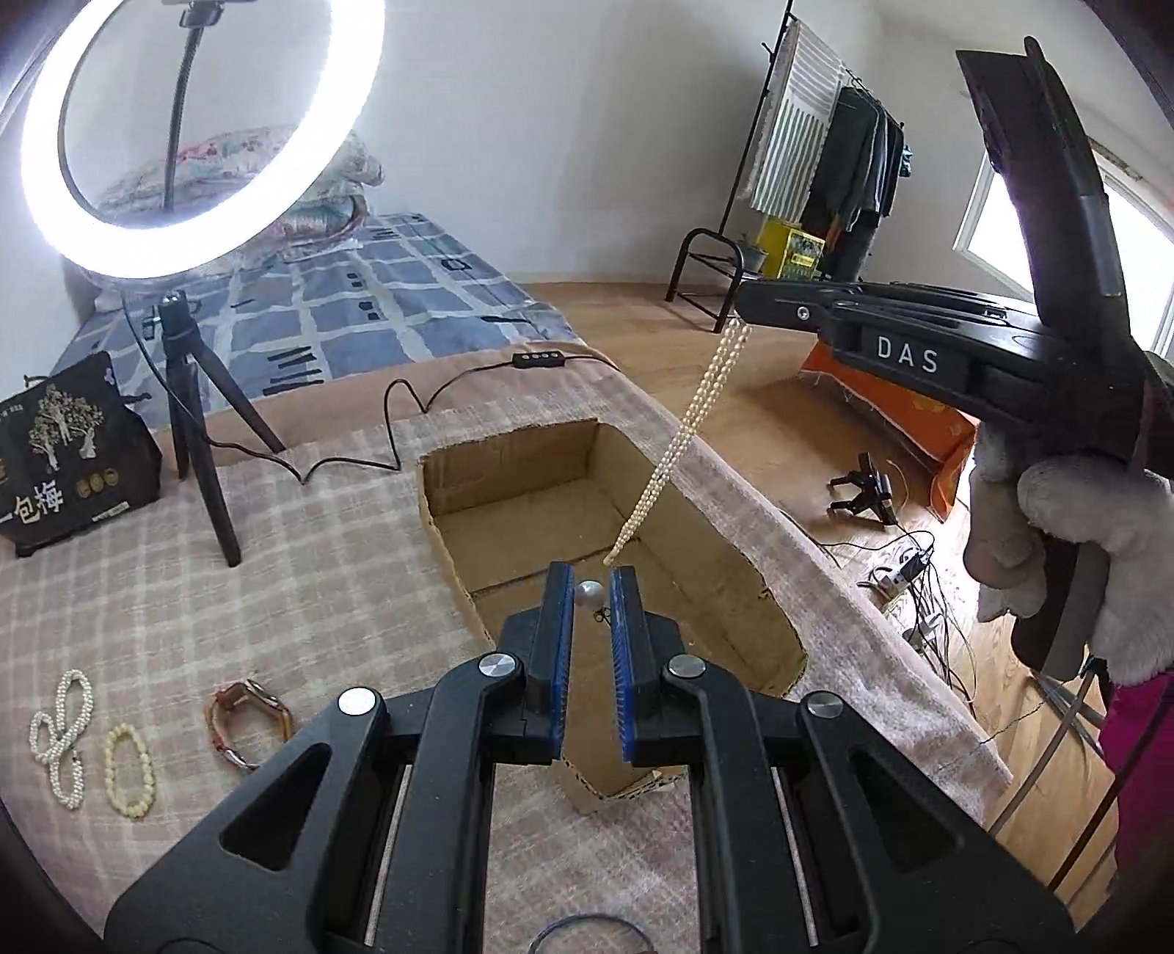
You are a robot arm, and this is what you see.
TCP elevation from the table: 169 mm
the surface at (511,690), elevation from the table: 197 mm
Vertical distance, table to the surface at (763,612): 48 mm
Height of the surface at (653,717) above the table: 201 mm
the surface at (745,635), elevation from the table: 23 mm
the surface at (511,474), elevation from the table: 26 mm
